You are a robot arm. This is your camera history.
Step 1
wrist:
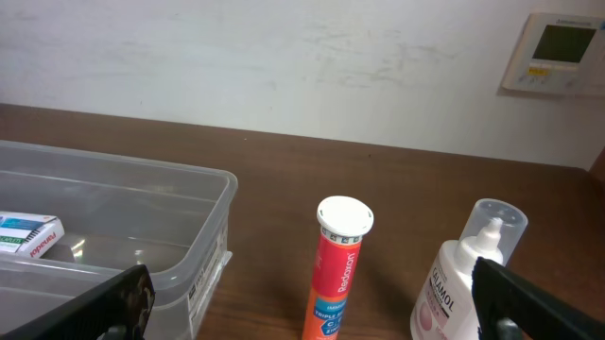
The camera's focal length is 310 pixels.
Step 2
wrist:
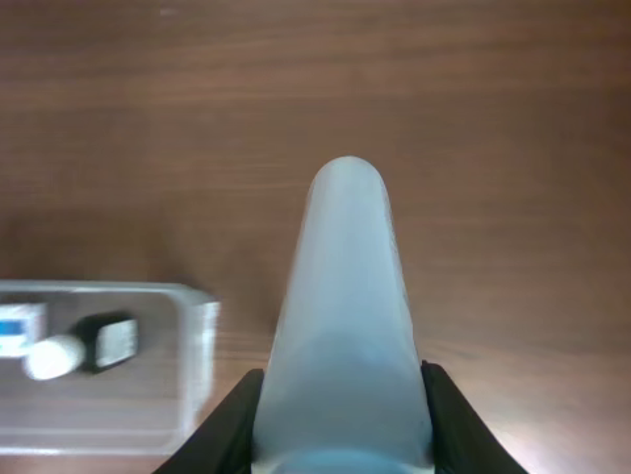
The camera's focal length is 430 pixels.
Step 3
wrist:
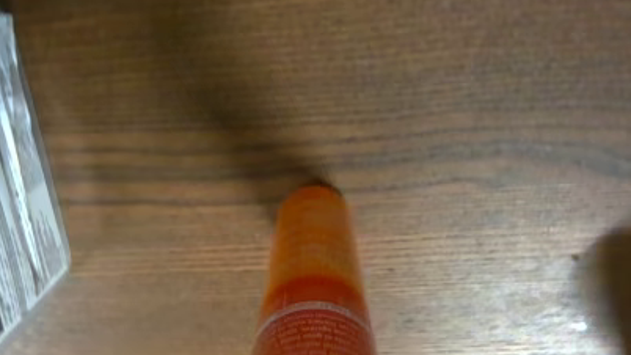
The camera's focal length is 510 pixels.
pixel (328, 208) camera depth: 17 centimeters.
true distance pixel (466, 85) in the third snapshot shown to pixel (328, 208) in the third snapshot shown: 6 centimeters.
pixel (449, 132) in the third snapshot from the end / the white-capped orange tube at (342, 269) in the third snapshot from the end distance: 51 centimeters.
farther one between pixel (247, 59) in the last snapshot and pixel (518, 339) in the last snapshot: Pixel (518, 339) in the last snapshot.
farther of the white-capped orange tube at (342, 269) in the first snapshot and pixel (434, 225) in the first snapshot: Pixel (434, 225) in the first snapshot.
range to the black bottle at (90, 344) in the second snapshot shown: 36 centimeters.
